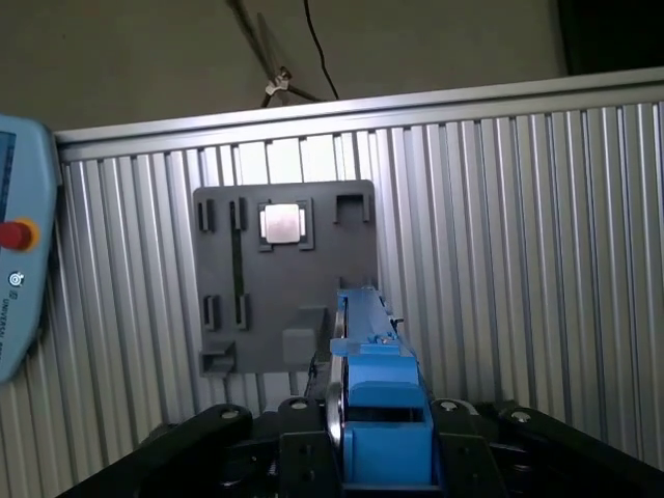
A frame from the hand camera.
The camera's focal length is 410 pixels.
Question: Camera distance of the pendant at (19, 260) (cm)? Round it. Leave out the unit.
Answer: 44

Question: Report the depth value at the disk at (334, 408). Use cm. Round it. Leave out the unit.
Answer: 10

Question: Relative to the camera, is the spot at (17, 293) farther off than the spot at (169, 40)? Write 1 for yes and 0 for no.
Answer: 0

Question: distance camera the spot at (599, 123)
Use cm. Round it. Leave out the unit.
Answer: 45

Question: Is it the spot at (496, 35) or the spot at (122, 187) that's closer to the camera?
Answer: spot at (122, 187)

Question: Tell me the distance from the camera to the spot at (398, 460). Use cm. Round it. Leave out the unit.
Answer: 9

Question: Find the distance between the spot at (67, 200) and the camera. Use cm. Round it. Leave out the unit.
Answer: 47

